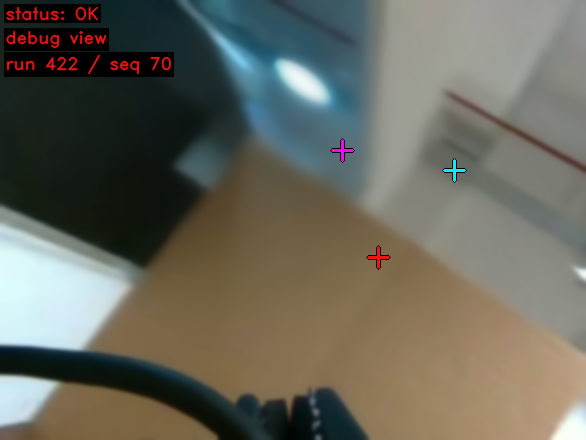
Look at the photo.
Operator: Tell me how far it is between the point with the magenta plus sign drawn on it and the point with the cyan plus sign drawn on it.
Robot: about 1.2 m
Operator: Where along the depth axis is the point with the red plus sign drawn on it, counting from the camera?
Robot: about 1.0 m
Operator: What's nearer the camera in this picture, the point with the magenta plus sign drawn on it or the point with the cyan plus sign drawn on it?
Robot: the point with the magenta plus sign drawn on it
